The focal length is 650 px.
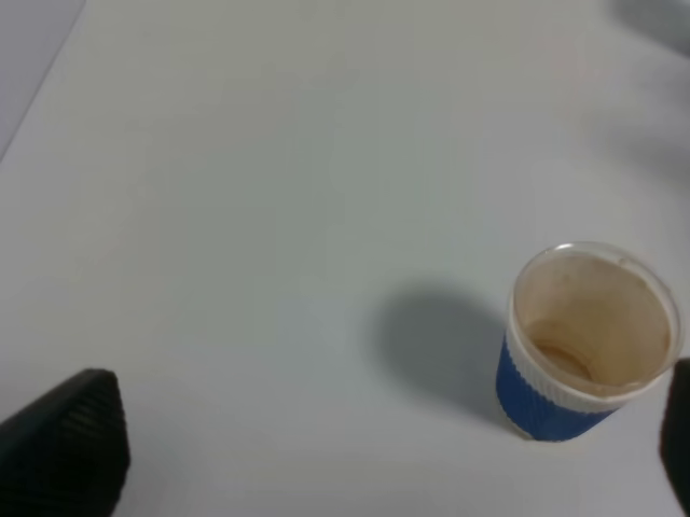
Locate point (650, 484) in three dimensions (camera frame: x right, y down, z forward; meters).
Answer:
(0.173, 0.130, 0.374)

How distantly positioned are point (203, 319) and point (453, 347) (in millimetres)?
166

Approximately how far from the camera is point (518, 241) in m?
0.47

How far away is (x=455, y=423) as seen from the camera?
0.40 m

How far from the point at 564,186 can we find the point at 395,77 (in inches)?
6.81

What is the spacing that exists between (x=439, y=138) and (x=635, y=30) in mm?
221

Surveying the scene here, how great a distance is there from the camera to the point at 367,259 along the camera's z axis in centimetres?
46.4

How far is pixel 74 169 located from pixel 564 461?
0.40 meters

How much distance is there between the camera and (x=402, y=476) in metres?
0.38

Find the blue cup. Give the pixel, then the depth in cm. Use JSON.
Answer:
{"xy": [562, 407], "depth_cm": 33.4}

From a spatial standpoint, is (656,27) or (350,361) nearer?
(350,361)

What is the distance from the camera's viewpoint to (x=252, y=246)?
47.0 centimetres

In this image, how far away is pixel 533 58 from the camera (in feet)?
1.88

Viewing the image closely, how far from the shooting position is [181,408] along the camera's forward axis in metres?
0.40

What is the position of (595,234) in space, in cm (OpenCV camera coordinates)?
(18.0, -1.4, 47.2)

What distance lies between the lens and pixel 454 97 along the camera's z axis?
54.9cm

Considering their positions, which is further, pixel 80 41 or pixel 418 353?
pixel 80 41
